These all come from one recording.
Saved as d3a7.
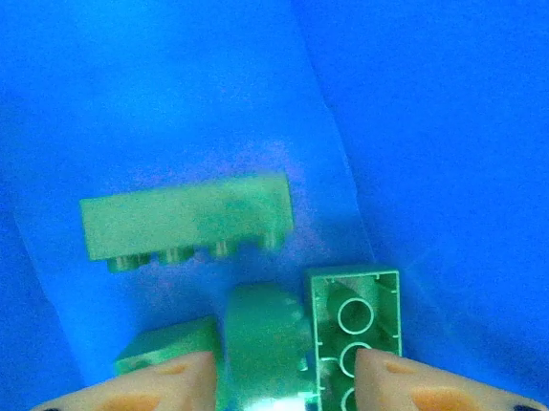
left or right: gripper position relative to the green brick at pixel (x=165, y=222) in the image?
right
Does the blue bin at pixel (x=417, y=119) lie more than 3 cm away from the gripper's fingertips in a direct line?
Yes
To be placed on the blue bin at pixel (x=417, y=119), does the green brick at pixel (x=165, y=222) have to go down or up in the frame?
up
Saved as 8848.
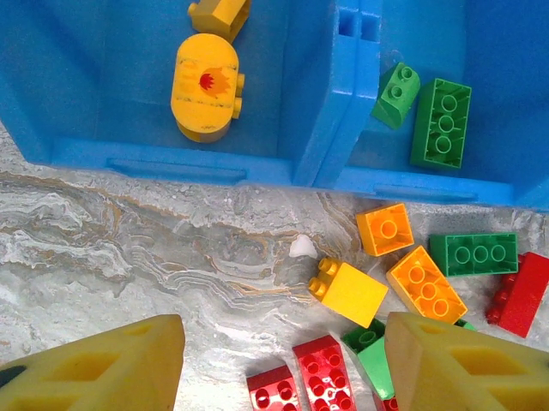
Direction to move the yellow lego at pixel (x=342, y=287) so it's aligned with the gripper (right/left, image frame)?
left
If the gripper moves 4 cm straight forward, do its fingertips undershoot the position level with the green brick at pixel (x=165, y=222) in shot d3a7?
No
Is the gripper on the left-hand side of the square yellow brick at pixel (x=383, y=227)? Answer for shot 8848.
Yes
